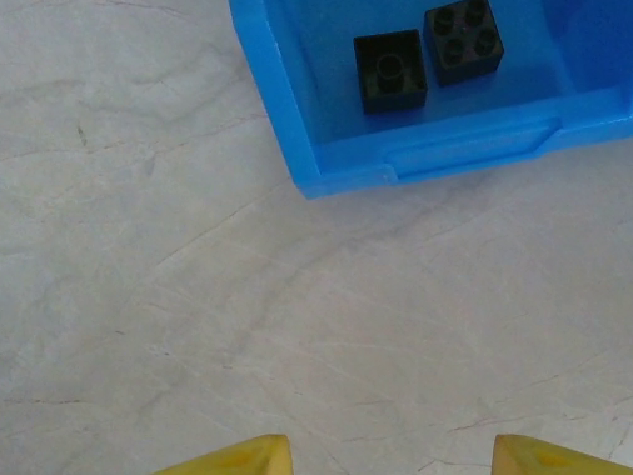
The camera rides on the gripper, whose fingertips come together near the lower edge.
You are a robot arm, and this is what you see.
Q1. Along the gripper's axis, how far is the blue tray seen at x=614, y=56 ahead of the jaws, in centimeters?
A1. Still 15.0 centimetres.

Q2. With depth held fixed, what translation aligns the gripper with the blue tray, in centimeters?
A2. Shift it 9.3 centimetres right and 6.6 centimetres up.

